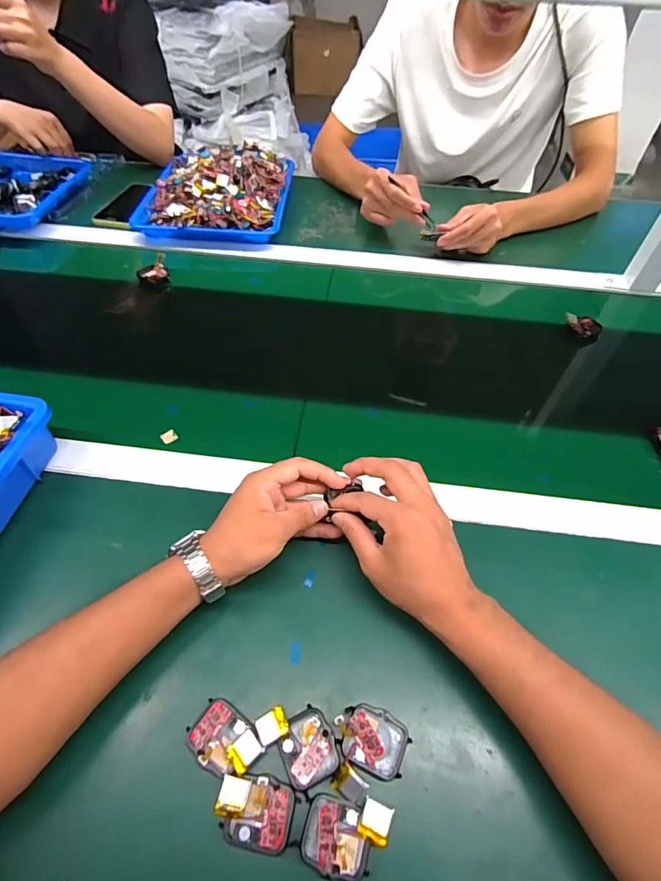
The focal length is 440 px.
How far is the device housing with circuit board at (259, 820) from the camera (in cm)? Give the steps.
Edges: (214, 811), (293, 811)
Actual size ≈ 5.2 cm
Size in the image = 293 − 214 = 79 px
Distance from the camera = focal length × actual size ÷ size in the image = 440 × 5.2 ÷ 79 = 29.0 cm
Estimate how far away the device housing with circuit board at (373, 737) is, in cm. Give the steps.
Edges: (373, 706), (373, 777)
Actual size ≈ 5.2 cm
Size in the image = 777 − 706 = 71 px
Distance from the camera = focal length × actual size ÷ size in the image = 440 × 5.2 ÷ 71 = 32.2 cm
